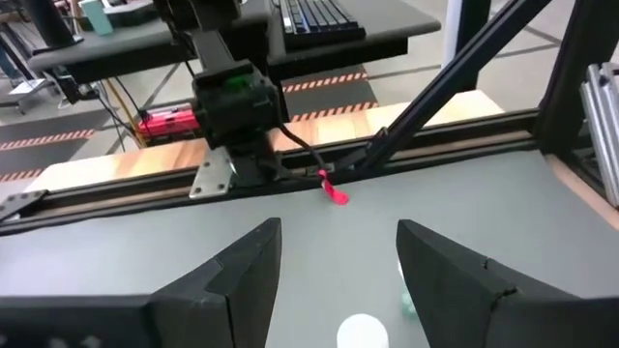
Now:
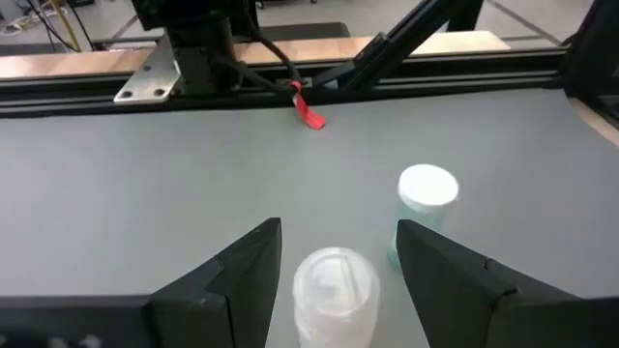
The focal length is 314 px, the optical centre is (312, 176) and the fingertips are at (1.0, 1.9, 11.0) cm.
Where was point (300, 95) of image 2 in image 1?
[326, 179]
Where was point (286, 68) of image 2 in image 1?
[312, 156]
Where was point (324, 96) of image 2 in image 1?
[346, 176]
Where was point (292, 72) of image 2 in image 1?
[318, 161]
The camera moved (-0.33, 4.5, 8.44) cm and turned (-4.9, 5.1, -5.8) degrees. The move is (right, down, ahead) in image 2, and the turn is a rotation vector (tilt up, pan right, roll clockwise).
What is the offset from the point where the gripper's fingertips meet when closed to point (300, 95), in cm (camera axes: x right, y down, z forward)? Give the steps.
In image 1: (326, 179)
Lens distortion: small
Without the rotation = (326, 179) rotated by (4.9, -5.1, 5.8) degrees = (299, 152)
Shift in y = 152 - 95 = 57 px
Pixels from centre = 152 - 176 = -24 px
Depth = (focal length · move down - pixels from centre · move ahead) / shift = (314 · 4.5 - (-24) · 8.44) / 57 = (1413 - (-202.56)) / 57 = 1615.56 / 57 = 28.3 cm
Right of the camera = (x - centre x) · depth / focal length = (300 - 312) · 28.3 / 314 = -1.1 cm
Down from the camera = (y - centre y) · depth / focal length = (95 - 176) · 28.3 / 314 = -7.3 cm
Offset = (right, down, depth) - fingertips = (-1.1, -7.3, 28.3) - (1.0, 1.9, 11.0) = (-2.1, -9.2, 17.3) cm
Would the fingertips close on that exact spot? no
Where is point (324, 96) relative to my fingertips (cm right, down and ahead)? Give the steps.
In image 1: (346, 176)
Lens distortion: small
Without the rotation = (346, 176) rotated by (4.9, -5.1, 5.8) degrees = (319, 151)
Shift in y = 151 - 96 = 55 px
Pixels from centre = 151 - 176 = -25 px
Depth = (focal length · move down - pixels from centre · move ahead) / shift = (314 · 4.5 - (-25) · 8.44) / 55 = (1413 - (-211)) / 55 = 1624 / 55 = 29.5 cm
Right of the camera = (x - centre x) · depth / focal length = (324 - 312) · 29.5 / 314 = 1.1 cm
Down from the camera = (y - centre y) · depth / focal length = (96 - 176) · 29.5 / 314 = -7.5 cm
Offset = (right, down, depth) - fingertips = (1.1, -7.5, 29.5) - (1.0, 1.9, 11.0) = (0.1, -9.4, 18.5) cm
Would the fingertips close on that exact spot? no
